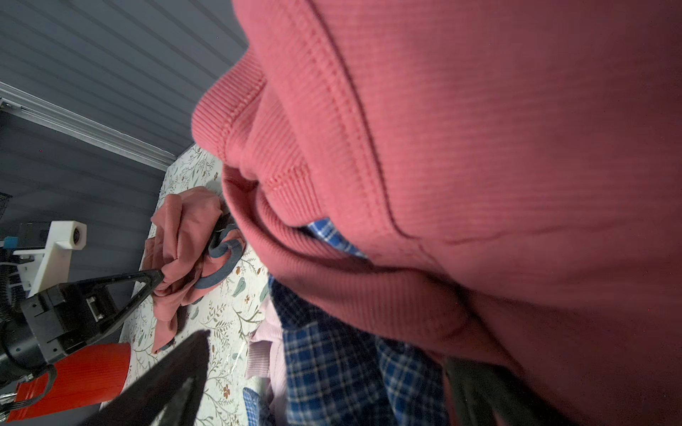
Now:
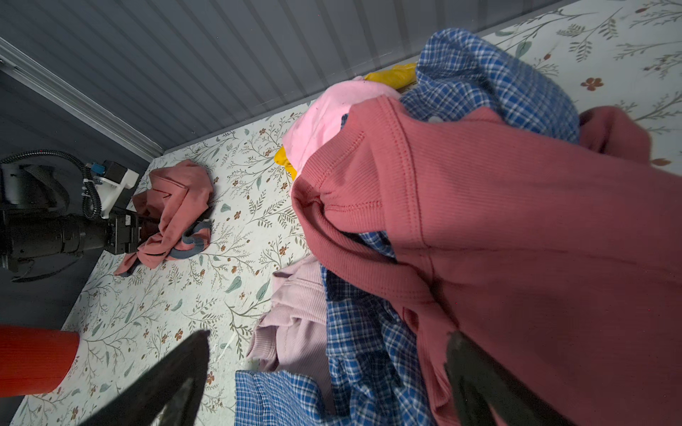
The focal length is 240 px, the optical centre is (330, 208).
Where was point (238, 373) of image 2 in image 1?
[244, 391]
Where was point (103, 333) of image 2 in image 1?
[145, 343]
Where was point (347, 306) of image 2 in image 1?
[311, 336]
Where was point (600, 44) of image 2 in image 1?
out of view
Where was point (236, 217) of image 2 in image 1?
hidden
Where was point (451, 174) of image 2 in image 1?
[435, 52]
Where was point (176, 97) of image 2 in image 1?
[166, 98]
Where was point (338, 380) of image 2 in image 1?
out of view
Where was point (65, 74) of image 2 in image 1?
[64, 101]
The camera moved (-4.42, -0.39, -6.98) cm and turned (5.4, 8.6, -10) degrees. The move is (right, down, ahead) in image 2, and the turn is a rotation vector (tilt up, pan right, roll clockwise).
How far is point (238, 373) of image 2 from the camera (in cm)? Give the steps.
In image 1: (244, 391)
Lens distortion: small, but non-square pixels can throw off triangulation
Depth by eye ≈ 27.8 cm
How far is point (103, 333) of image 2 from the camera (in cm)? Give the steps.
In image 1: (145, 343)
Lens distortion: small, but non-square pixels can throw off triangulation
Depth by eye ≈ 48.2 cm
